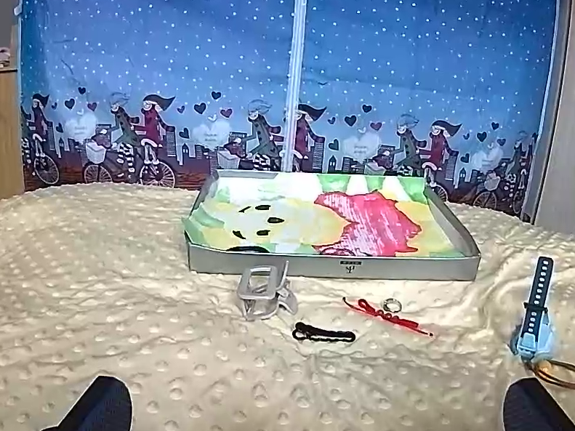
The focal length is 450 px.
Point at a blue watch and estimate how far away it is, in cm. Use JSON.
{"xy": [533, 323], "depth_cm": 40.8}
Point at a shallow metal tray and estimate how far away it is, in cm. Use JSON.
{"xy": [332, 268], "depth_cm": 50.3}
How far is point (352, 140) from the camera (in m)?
1.12
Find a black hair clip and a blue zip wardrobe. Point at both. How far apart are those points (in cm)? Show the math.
Black hair clip: pixel (325, 333), depth ~ 41.1 cm
Blue zip wardrobe: pixel (296, 1), depth ~ 98.9 cm
Gap in the image plane ~ 70.6 cm
Depth gap = 98.9 - 41.1 = 57.8 cm
Straight-line distance = sqrt(gap in the image plane**2 + depth gap**2) = sqrt(70.6**2 + 57.8**2) = 91.2 cm
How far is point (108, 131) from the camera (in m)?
1.05
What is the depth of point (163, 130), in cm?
107.0
